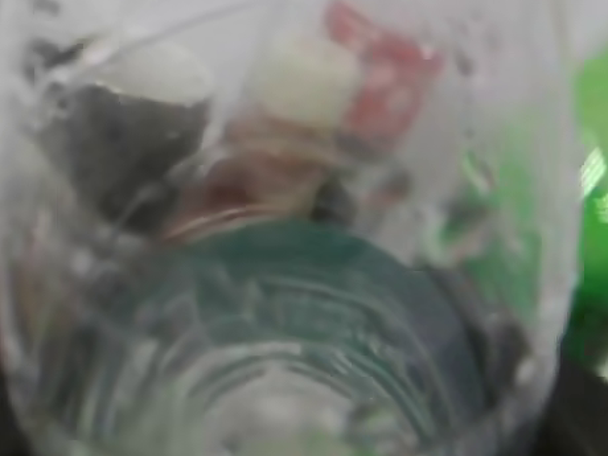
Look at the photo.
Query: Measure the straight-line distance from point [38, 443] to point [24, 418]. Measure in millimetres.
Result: 4 millimetres
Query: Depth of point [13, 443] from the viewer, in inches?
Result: 2.8 inches
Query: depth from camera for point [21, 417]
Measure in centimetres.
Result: 7.6 centimetres
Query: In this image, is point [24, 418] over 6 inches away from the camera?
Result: no
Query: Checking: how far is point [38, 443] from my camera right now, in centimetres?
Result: 7.8 centimetres
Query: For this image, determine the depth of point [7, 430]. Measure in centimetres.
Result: 7.3 centimetres
